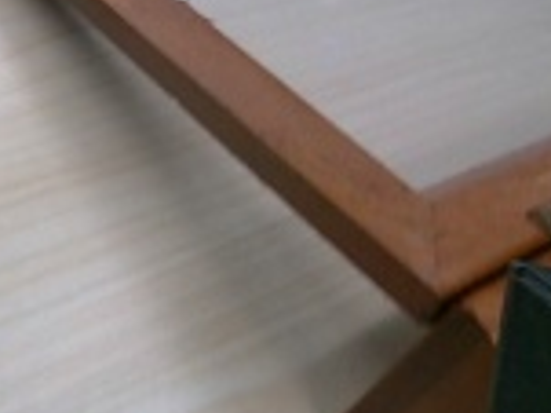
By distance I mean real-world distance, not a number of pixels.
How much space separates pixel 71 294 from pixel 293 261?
0.06 meters

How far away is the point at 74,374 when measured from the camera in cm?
15.3

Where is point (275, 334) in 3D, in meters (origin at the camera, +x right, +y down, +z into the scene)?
(0.000, 0.029, 0.178)

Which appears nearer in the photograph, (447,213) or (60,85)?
(447,213)

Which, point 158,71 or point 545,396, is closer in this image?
point 545,396

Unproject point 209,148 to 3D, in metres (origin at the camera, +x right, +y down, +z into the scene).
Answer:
(-0.018, -0.015, 0.206)

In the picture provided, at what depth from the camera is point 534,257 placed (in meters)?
0.14

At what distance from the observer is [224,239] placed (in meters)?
0.19

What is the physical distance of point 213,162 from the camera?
0.669ft

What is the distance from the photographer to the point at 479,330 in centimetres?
11.6

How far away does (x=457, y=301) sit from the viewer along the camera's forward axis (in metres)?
0.14

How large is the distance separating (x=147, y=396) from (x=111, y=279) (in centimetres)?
2.8

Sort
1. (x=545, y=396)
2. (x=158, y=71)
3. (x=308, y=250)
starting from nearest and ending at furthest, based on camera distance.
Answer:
(x=545, y=396) → (x=158, y=71) → (x=308, y=250)

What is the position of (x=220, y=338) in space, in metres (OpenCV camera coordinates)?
(-0.012, 0.029, 0.172)

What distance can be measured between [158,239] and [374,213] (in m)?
0.06

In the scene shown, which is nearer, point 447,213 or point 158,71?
point 447,213

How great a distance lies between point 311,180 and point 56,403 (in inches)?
2.54

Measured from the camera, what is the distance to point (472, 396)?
4.84 inches

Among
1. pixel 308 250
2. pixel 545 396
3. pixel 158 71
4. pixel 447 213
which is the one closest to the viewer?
pixel 545 396

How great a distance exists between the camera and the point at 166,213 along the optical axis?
186mm

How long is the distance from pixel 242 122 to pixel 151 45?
3.1 centimetres

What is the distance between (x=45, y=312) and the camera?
6.23 inches

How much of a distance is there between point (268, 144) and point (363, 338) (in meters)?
0.06
